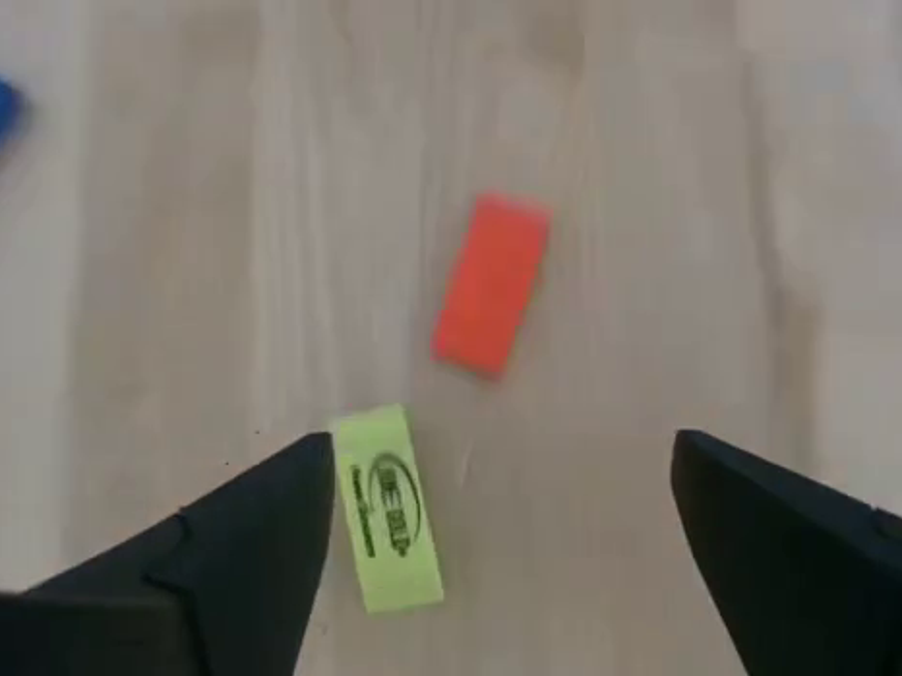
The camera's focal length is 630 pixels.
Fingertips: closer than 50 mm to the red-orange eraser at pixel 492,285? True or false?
False
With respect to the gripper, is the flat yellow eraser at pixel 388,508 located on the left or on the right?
My answer: left.
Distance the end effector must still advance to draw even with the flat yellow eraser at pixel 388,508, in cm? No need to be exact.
4 cm or so.
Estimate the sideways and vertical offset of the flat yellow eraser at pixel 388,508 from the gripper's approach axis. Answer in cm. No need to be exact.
The gripper should go 3 cm left and 4 cm down.
